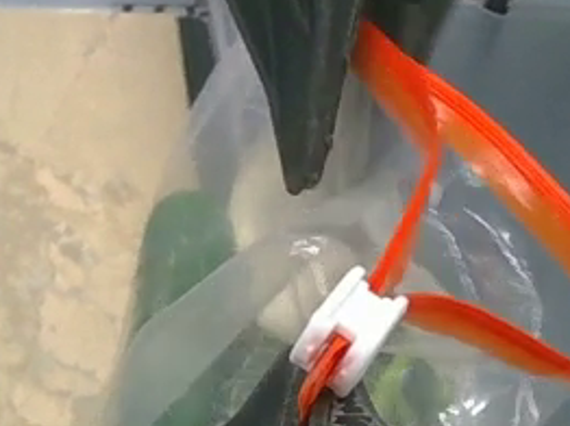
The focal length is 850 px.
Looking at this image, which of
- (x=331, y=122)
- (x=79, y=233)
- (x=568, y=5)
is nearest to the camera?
(x=331, y=122)

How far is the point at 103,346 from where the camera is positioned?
1.872 ft

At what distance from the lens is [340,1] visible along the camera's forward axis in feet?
0.60

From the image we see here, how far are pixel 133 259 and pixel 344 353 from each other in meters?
0.50

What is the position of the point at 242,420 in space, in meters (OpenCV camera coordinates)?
(-0.005, 0.027, 0.109)

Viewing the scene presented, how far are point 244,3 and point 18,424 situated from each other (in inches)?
15.49

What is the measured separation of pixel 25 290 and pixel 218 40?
308mm

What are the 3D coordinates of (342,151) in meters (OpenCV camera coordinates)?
(0.015, -0.015, 0.212)

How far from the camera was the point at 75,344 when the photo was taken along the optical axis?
0.57 metres

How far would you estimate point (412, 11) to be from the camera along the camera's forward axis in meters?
0.20

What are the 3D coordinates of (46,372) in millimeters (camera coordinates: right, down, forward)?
(-151, 102, 554)

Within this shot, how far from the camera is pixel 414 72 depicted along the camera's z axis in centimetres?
19.1

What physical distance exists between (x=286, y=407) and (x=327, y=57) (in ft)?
0.31

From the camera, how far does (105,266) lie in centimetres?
61.3

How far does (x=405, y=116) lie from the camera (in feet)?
0.64

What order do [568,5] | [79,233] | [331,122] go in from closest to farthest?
[331,122] → [79,233] → [568,5]

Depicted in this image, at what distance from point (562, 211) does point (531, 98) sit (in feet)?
2.12

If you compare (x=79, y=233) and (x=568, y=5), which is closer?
(x=79, y=233)

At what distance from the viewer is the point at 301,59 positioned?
191mm

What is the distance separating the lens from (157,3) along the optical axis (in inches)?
33.43

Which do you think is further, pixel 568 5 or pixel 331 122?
pixel 568 5
